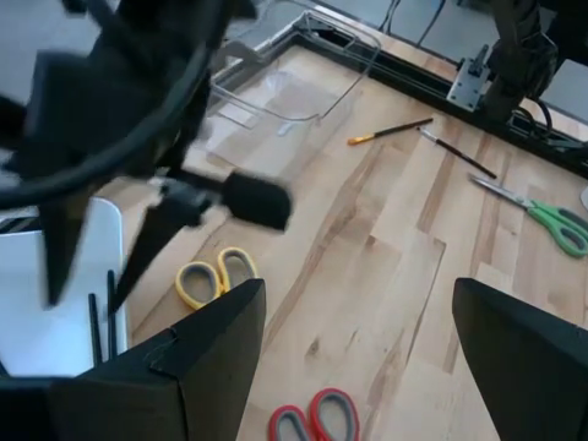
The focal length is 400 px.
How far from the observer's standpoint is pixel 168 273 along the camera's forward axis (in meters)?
0.386

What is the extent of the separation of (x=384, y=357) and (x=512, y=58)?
46.8cm

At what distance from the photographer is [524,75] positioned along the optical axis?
0.561 metres

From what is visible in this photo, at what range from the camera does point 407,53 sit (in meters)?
0.737

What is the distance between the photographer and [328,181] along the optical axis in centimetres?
50.1

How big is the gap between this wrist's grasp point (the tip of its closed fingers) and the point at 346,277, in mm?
311

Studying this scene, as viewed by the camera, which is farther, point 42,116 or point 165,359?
point 42,116

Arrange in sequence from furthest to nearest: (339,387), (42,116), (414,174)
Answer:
(414,174) → (339,387) → (42,116)

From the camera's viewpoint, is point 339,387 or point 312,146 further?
point 312,146

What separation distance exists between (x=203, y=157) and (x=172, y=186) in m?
0.275

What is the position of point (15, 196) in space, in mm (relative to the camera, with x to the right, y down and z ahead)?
(-110, -9, 166)

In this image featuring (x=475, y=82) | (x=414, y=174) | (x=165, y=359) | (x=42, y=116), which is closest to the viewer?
(x=165, y=359)

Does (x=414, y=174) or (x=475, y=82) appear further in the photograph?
(x=475, y=82)

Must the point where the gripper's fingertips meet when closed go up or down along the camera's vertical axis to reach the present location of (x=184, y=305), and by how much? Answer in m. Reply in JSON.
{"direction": "down", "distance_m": 0.057}

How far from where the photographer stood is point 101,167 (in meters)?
0.175

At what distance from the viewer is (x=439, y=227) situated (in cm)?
48.3

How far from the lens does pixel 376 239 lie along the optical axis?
454mm

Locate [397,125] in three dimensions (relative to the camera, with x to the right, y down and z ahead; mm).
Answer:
(161, -147, 603)

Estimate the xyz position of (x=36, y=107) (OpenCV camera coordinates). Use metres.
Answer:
(-0.110, -0.048, 0.179)

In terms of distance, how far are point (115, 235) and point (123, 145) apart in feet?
0.620

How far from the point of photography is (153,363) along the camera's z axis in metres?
0.063

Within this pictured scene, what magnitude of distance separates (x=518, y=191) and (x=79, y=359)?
22.41 inches

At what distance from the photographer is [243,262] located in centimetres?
40.3

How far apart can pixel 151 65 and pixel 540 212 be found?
52.8 centimetres

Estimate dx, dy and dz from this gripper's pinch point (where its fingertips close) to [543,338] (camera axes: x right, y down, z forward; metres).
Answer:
(0.025, 0.001, -0.041)

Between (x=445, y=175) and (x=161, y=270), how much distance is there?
0.392 metres

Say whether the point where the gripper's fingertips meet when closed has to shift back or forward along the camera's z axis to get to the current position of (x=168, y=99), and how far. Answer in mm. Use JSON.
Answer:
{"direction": "forward", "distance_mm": 67}
